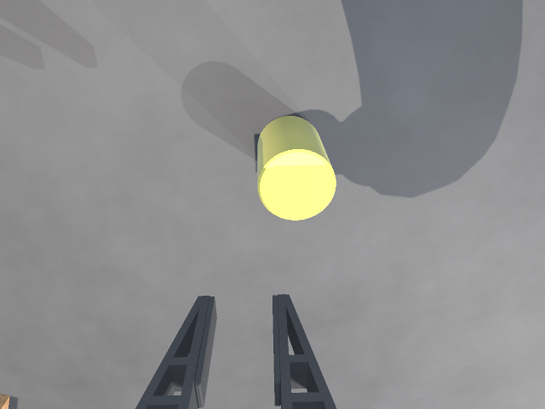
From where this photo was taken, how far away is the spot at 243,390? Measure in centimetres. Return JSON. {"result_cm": 35.8}
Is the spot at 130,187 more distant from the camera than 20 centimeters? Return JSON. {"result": true}
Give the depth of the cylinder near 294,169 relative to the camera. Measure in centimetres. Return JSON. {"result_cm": 19.3}
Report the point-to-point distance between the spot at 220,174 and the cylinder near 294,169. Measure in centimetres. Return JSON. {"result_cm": 7.7}
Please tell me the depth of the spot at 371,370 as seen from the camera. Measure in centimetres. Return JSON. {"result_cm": 35.1}
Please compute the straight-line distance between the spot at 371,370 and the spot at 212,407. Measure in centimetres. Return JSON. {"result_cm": 15.0}
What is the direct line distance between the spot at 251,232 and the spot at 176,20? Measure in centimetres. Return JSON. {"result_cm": 13.9}
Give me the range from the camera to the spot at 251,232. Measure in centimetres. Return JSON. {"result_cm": 27.9}
